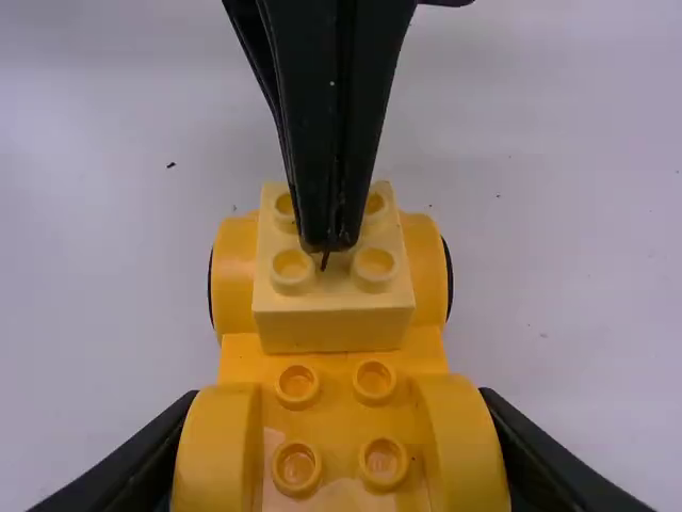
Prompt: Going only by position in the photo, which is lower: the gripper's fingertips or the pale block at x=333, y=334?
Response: the gripper's fingertips

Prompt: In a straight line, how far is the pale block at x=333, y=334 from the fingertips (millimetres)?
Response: 21

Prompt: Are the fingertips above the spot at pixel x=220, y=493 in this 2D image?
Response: yes

